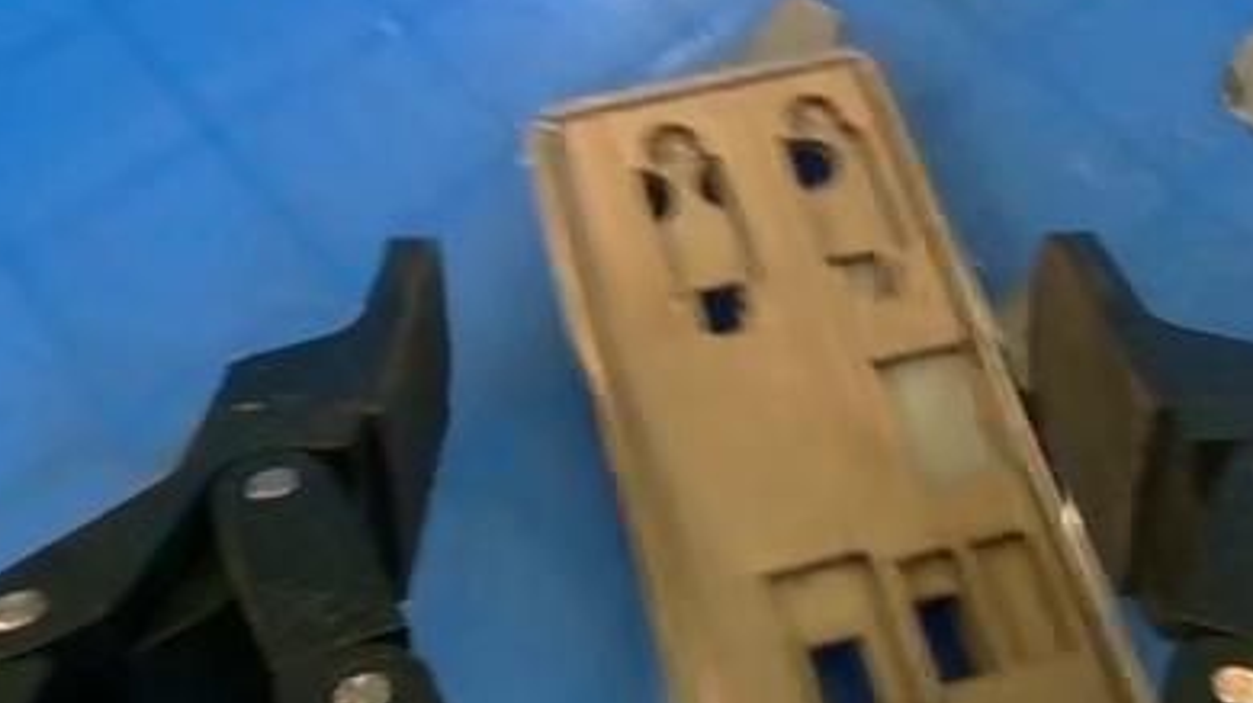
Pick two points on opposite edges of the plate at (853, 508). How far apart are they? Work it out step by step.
True size ≈ 4.5 cm
Edge pixels: (634, 552), (1043, 453)
Size in pixels = √((1043 - 634)² + (552 - 453)²) = 421 px
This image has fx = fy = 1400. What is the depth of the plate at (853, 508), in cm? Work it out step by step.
Distance from the camera = focal length × true size / size in pixels = 1400 × 4.5 / 421 = 15.0 cm
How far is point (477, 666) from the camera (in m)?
0.149
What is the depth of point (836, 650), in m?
0.141
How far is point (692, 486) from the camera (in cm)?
14.8
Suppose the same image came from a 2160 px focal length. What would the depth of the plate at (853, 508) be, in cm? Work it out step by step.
Distance from the camera = focal length × true size / size in pixels = 2160 × 4.5 / 421 = 23.1 cm
